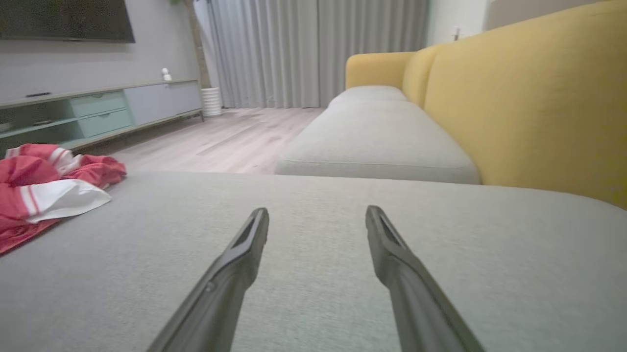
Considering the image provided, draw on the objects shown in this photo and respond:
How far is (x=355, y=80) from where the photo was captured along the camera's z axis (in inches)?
107.08

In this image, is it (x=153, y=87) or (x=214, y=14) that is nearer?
(x=153, y=87)

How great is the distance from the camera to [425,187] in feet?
1.322

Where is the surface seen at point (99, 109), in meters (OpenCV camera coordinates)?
(-1.678, -0.676, 1.829)

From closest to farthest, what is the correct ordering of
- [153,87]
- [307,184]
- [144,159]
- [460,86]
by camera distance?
[307,184] → [460,86] → [144,159] → [153,87]

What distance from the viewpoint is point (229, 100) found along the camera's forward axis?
4.023m

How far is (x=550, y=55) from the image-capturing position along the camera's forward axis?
434mm

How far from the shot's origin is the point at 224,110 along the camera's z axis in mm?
3792

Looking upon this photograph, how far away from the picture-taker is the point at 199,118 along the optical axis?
3.288 meters

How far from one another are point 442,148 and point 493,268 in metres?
0.508

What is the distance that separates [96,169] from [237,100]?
3.973 meters

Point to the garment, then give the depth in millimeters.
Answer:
[43,190], 349 millimeters

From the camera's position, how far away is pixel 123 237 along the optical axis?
304 mm

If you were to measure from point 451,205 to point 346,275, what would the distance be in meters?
0.210

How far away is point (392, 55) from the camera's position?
2.542 m

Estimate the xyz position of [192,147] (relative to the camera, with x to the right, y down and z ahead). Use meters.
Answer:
(-1.022, -0.401, 2.023)

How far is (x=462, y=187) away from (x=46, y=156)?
27.98 inches

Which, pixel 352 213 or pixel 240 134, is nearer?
pixel 352 213
